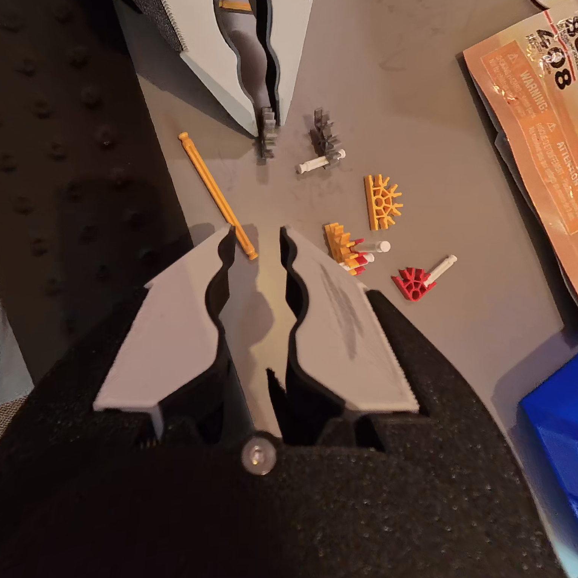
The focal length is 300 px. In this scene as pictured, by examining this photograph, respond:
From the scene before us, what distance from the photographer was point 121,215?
0.150m

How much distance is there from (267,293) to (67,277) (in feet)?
0.368

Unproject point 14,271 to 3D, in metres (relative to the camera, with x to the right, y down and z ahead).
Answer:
(-0.137, -0.009, 0.138)

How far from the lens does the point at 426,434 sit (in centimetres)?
6.4

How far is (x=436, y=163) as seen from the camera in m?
0.227

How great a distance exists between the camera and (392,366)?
76 mm

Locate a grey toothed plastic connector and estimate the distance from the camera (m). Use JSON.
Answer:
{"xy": [267, 134], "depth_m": 0.175}

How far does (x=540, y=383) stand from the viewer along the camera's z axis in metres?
0.275

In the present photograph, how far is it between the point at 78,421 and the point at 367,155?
0.707 ft

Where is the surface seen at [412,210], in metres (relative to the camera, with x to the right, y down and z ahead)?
(0.087, -0.059, 0.225)

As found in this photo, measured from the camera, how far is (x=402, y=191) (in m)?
0.221

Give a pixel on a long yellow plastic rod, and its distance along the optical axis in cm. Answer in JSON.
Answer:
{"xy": [216, 193], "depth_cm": 17.7}

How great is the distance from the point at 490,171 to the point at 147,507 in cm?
28.9

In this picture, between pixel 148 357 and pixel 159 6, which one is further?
pixel 159 6

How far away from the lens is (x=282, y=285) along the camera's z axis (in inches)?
7.93

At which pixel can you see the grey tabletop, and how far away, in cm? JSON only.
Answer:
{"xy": [409, 56], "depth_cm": 21.2}

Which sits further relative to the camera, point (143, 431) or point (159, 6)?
point (159, 6)

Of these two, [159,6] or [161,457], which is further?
[159,6]

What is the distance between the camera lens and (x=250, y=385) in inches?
7.93

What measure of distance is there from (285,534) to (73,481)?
0.111 feet
